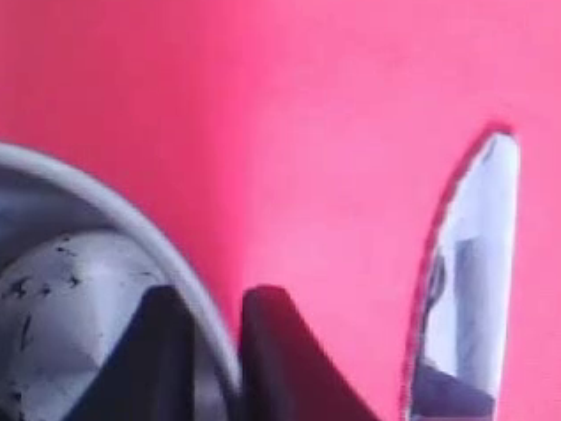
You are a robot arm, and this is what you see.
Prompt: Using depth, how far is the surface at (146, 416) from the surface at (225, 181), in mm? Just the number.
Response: 96

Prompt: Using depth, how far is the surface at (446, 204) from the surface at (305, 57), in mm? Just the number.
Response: 40

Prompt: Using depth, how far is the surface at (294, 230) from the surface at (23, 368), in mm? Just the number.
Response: 58

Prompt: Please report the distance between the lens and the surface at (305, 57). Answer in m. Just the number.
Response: 0.177

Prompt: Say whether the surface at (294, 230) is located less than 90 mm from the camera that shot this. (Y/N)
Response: N

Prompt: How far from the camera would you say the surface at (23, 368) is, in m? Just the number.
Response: 0.165

